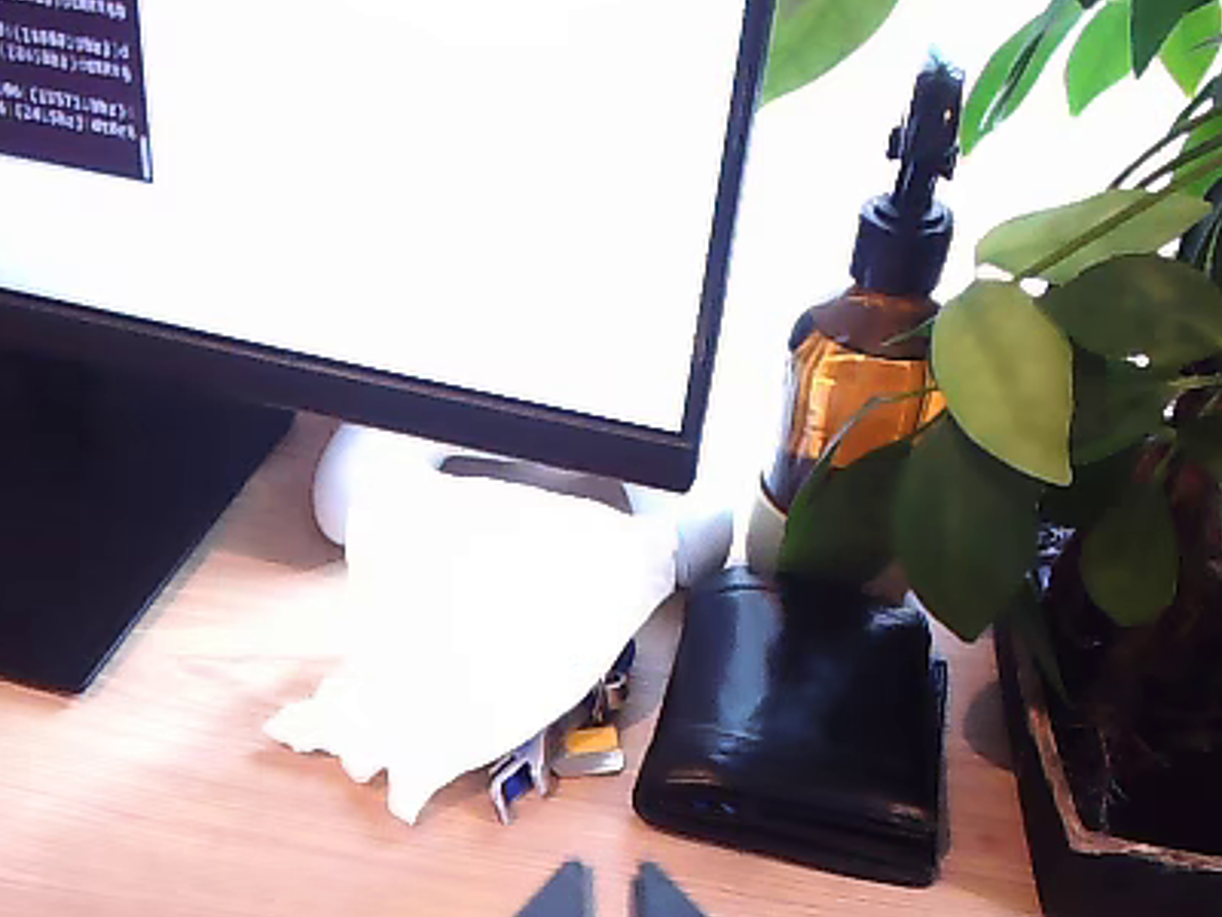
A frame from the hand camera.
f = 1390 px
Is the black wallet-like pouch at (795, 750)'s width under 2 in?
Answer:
no
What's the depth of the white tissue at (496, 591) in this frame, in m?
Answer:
0.447 m or so.
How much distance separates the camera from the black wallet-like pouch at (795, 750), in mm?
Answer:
431 mm.
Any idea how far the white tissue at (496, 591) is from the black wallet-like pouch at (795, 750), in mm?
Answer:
Around 107 mm, point to point.
